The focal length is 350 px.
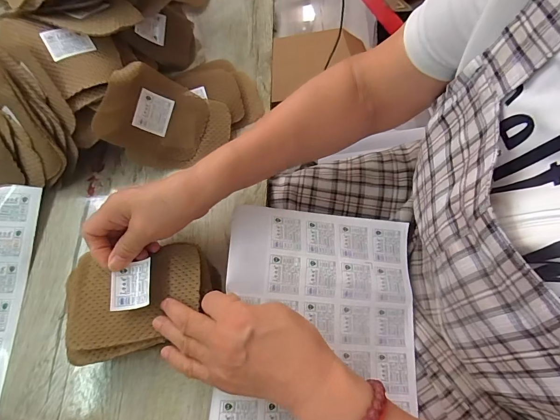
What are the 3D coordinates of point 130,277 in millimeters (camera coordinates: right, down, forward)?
(-144, 65, 335)

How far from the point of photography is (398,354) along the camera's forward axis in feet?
1.211

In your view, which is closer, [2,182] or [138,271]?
[138,271]

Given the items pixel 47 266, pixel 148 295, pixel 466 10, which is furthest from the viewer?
pixel 47 266

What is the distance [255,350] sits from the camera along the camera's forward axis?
263 millimetres

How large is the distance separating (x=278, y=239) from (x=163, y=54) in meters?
0.319

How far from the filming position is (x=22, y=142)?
0.395m

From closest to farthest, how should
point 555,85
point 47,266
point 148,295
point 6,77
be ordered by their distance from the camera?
1. point 555,85
2. point 148,295
3. point 6,77
4. point 47,266

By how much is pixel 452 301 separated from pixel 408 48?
21.3 cm

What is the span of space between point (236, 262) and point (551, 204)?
257mm

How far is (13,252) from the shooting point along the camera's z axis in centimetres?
39.6

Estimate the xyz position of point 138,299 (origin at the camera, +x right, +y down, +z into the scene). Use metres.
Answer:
(-0.133, 0.083, 0.326)

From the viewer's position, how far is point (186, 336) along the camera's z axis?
0.946ft

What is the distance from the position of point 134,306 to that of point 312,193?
235 millimetres

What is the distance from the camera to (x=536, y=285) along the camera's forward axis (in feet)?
0.607

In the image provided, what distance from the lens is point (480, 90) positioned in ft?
0.819

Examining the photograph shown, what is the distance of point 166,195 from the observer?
312 millimetres

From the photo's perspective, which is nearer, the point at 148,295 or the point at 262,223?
the point at 148,295

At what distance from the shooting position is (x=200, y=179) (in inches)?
12.55

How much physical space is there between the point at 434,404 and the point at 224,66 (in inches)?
19.14

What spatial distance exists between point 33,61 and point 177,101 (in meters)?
0.149

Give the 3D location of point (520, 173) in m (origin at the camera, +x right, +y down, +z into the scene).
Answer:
(0.160, -0.024, 0.232)
